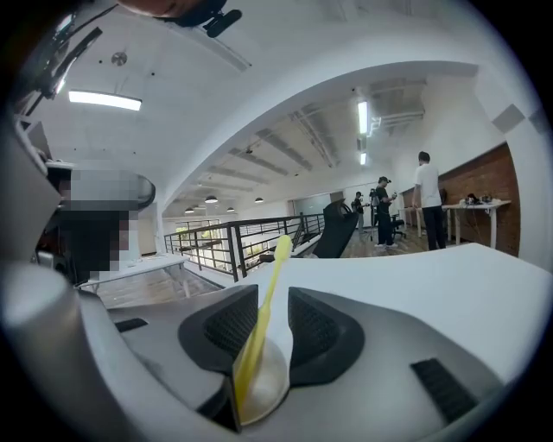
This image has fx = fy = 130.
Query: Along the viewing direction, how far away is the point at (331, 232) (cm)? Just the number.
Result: 99.6
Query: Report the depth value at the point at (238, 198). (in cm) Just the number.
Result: 590.5
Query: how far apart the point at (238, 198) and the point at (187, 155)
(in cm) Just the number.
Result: 354.5
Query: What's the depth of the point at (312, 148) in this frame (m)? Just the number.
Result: 4.318
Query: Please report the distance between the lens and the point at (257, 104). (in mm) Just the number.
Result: 1226
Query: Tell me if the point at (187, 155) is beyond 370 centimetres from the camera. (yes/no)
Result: No.
